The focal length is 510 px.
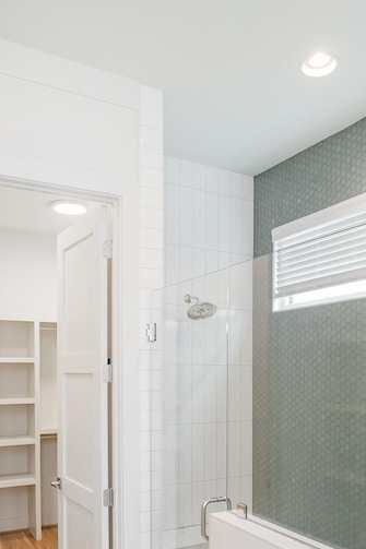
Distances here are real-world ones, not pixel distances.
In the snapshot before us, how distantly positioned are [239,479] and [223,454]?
0.19 meters

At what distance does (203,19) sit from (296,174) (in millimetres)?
1235

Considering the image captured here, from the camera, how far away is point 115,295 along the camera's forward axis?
229 cm

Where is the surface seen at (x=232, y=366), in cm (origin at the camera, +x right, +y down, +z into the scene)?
(17, 31, 171)

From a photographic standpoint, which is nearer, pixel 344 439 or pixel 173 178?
pixel 344 439

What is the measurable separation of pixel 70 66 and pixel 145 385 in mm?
1357

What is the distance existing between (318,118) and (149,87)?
2.77ft

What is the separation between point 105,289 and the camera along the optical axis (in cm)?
234

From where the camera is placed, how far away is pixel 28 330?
15.5 ft

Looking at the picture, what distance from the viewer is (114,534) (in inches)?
83.3

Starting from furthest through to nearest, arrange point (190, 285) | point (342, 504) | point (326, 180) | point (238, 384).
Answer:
1. point (326, 180)
2. point (190, 285)
3. point (238, 384)
4. point (342, 504)

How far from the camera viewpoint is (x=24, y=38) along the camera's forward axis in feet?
7.15

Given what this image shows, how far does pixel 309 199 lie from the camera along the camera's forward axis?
2.92 metres

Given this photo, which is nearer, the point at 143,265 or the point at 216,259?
the point at 143,265

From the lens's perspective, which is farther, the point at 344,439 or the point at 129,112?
the point at 129,112

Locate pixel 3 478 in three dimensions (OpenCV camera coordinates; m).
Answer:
(-1.58, 1.79, 4.36)

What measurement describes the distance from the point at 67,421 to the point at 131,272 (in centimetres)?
92

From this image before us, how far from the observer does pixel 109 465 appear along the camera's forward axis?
86.9 inches

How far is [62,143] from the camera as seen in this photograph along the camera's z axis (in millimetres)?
2255

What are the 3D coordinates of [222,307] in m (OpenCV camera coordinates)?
(0.14, 0.12, 1.82)

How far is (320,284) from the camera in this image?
1379 mm

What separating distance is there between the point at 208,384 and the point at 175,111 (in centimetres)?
142

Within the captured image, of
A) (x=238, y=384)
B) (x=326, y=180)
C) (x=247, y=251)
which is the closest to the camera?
(x=238, y=384)
